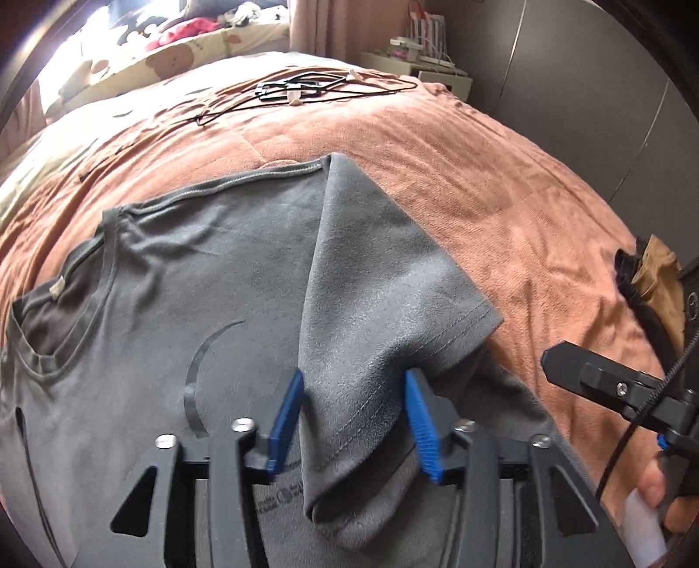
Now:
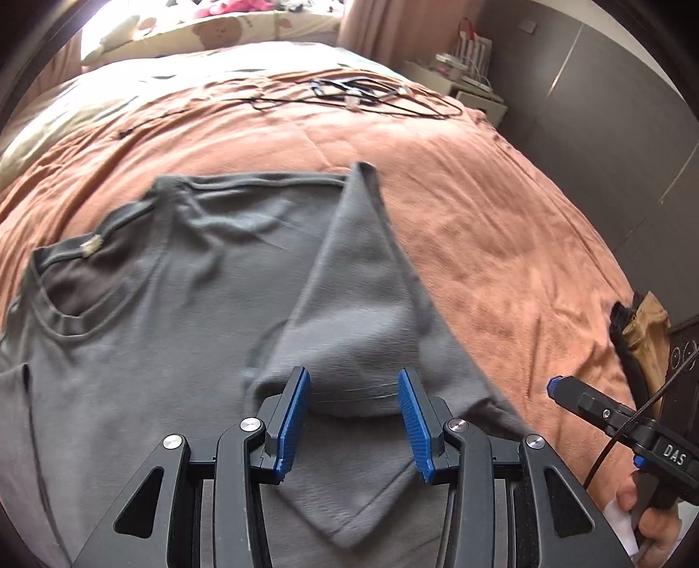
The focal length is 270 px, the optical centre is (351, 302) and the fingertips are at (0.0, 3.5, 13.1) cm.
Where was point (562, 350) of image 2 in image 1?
[564, 313]
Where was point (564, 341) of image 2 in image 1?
[564, 303]
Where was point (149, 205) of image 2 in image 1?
[100, 239]
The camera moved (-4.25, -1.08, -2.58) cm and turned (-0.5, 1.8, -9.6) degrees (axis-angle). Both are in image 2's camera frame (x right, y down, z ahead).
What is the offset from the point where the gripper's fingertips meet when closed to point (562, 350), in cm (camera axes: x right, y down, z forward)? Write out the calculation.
Match in image 1: (564, 313)
Lens distortion: too large to triangulate
Depth by eye ~ 19.4 cm
Right of the camera ~ 20.1 cm
Down from the camera ~ 4.5 cm
Offset = (right, down, depth) - fingertips = (20.1, 4.5, 19.4) - (0.0, 3.5, 13.1) = (20.1, 1.0, 6.3) cm
Between the fingers? no
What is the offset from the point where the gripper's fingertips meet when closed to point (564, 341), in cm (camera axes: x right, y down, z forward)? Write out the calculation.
Match in image 1: (564, 303)
Lens distortion: too large to triangulate
Depth by eye ~ 19.9 cm
Right of the camera ~ 20.7 cm
Down from the camera ~ 3.8 cm
Offset = (right, down, depth) - fingertips = (20.7, 3.8, 19.9) - (0.0, 3.5, 13.1) = (20.7, 0.3, 6.8) cm
Between the fingers? no
